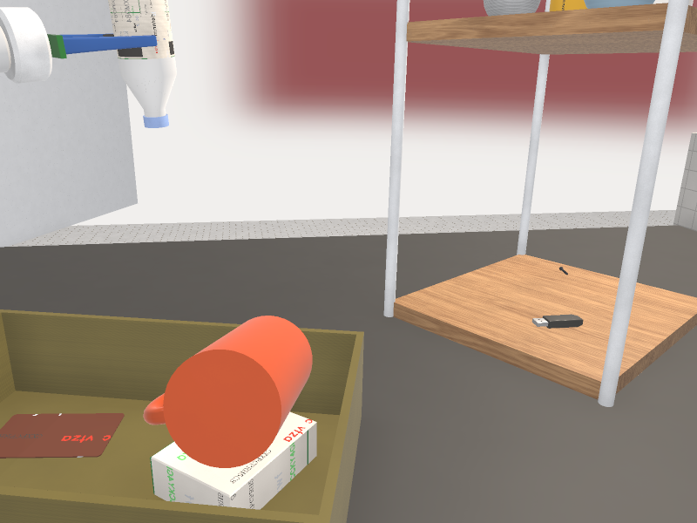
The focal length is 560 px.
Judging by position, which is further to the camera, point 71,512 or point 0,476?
point 0,476

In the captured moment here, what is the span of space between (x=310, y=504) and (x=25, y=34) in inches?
20.48

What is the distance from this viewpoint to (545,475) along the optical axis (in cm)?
39.3

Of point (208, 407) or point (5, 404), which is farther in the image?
point (5, 404)

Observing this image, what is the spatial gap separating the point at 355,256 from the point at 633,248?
19.06 inches

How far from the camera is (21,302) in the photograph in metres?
0.67

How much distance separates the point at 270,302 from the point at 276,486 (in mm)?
342

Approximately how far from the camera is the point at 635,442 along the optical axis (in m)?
0.43

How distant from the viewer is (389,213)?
0.62m

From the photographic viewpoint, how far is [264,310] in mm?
662

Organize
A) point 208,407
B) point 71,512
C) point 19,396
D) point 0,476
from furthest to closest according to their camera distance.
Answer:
point 19,396
point 0,476
point 208,407
point 71,512

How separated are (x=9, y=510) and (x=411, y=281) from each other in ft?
1.87

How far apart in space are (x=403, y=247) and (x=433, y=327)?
32.6cm

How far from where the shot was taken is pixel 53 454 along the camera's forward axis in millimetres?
398

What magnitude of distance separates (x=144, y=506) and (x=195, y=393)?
0.06 metres

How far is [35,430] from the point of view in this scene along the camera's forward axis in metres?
0.42

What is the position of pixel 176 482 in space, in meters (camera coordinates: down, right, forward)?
(0.135, -0.106, 0.346)

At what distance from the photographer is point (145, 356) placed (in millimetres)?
456

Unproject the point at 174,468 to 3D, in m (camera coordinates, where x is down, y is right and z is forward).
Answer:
(0.126, -0.106, 0.344)

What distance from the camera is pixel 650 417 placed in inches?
18.27

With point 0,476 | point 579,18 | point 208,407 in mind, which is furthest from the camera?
point 579,18

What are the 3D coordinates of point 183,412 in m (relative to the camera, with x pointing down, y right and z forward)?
(0.082, -0.089, 0.305)
